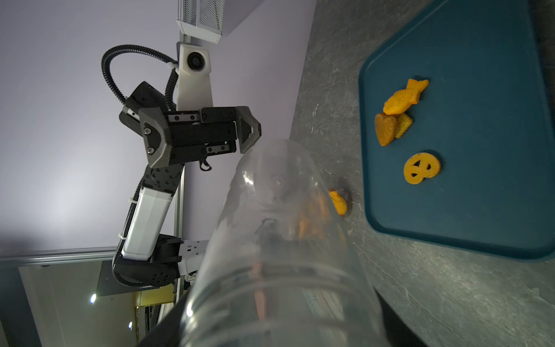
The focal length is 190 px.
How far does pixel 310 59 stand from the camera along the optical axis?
62.3cm

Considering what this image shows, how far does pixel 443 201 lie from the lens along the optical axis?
250 mm

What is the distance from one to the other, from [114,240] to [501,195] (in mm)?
1006

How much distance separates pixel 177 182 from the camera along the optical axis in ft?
1.073

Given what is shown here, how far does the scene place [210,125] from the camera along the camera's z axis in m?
0.268

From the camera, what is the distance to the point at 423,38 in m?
0.286

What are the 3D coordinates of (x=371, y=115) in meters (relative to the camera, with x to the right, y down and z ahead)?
(0.177, -0.095, 0.371)

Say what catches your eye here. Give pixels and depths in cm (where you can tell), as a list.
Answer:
- fish (405,96): 28.9 cm
- teal tray (480,120): 22.1 cm
- heart (384,129): 31.5 cm
- clear jar (270,240)

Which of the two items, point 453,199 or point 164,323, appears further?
point 453,199

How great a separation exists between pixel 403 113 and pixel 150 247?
501 mm

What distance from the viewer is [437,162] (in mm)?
254

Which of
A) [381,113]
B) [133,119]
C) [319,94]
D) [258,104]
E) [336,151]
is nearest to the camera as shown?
[133,119]

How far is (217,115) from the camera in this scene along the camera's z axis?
0.881ft

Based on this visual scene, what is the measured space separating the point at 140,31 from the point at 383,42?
631 mm

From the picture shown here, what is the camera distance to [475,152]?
22.3cm

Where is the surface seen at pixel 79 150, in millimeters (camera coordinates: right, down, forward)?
(-615, -52, 597)

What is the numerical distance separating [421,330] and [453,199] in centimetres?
17.6

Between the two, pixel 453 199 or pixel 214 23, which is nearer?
pixel 453 199
